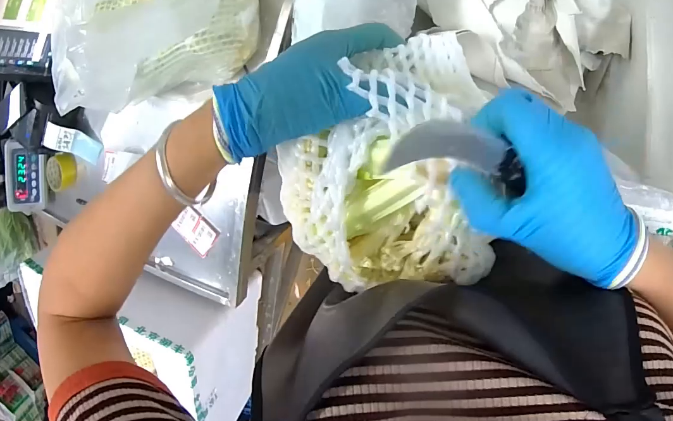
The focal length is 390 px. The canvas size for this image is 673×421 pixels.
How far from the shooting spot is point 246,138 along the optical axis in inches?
9.09

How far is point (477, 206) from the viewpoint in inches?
8.23

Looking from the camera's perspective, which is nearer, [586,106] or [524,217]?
[524,217]

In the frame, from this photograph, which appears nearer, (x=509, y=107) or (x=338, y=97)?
(x=509, y=107)

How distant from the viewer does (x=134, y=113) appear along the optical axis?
28.57 inches

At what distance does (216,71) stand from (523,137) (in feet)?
1.745

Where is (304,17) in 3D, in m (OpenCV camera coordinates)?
(-0.037, -0.176, 0.326)

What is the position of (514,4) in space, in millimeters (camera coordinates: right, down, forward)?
(202, -261, 395)

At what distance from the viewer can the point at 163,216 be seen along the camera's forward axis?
25.2 centimetres

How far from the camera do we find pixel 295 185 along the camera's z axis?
27.2 cm

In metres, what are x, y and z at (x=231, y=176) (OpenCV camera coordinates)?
(-0.203, -0.067, 0.726)

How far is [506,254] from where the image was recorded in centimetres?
29.2

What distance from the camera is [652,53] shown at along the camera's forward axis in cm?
31.7

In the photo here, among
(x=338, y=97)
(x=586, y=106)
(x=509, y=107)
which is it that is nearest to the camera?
(x=509, y=107)

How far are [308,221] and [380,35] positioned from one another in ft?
0.466

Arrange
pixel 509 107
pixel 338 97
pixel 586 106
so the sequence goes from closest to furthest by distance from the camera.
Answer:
pixel 509 107, pixel 338 97, pixel 586 106

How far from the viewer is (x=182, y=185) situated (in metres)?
0.243

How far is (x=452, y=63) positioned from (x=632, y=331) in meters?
0.228

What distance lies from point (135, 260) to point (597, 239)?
0.305 metres

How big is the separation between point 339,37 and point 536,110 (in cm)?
13.9

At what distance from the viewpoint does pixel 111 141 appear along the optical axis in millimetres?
771

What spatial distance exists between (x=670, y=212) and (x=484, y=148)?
0.919ft

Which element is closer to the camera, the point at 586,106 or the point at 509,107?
the point at 509,107
